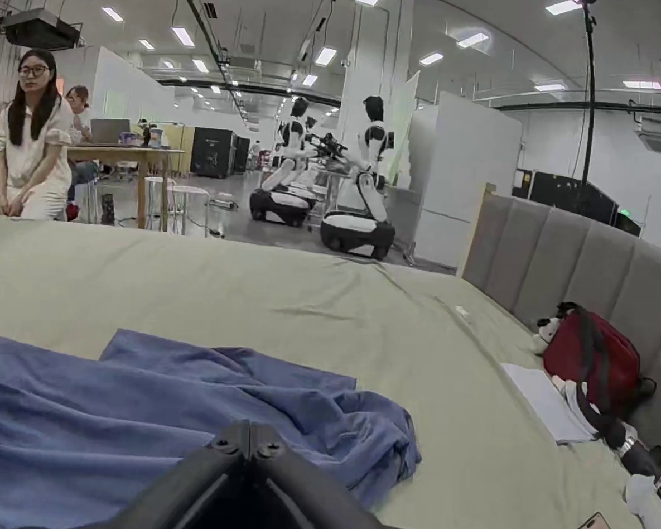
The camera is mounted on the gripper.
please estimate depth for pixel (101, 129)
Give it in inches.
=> Its depth is about 64 in.
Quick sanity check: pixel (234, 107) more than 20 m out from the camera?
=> No
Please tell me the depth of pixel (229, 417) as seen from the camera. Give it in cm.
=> Its depth is about 28 cm.
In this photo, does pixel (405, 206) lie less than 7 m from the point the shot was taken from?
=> Yes
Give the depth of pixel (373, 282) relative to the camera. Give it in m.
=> It's roughly 0.91 m from the lens.
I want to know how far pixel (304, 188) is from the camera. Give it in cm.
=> Close to 419 cm.
